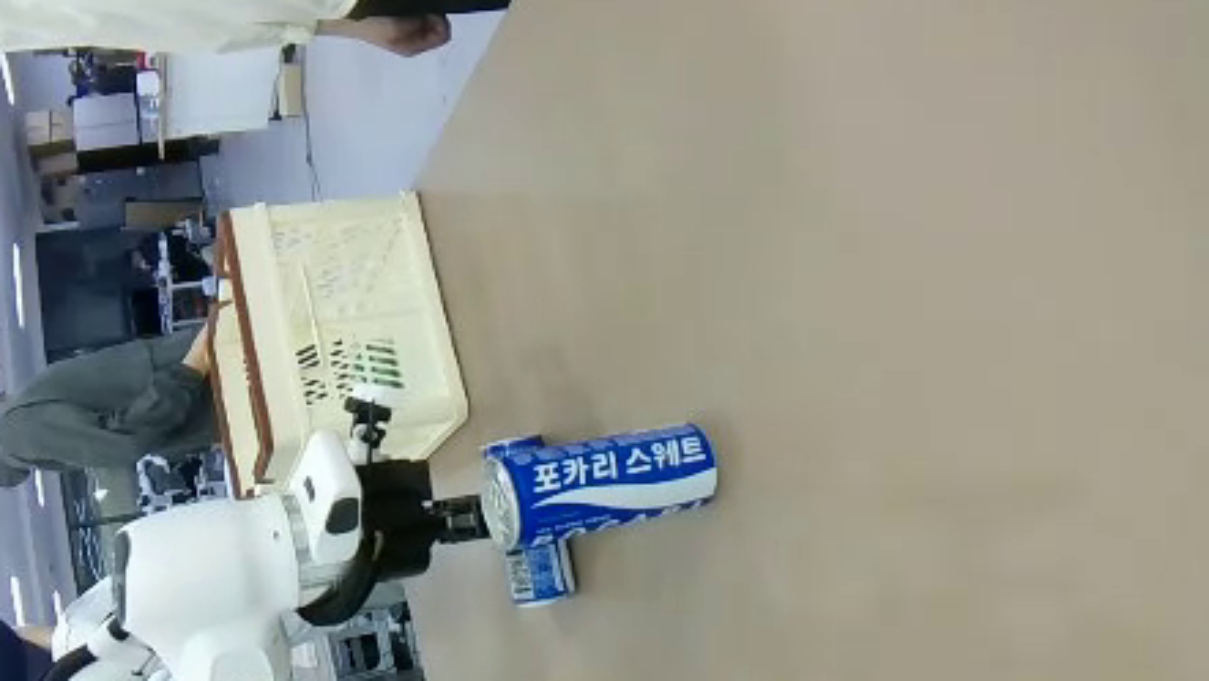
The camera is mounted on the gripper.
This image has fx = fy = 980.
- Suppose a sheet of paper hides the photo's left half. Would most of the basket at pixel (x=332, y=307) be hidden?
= yes
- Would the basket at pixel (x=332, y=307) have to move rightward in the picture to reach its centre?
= yes
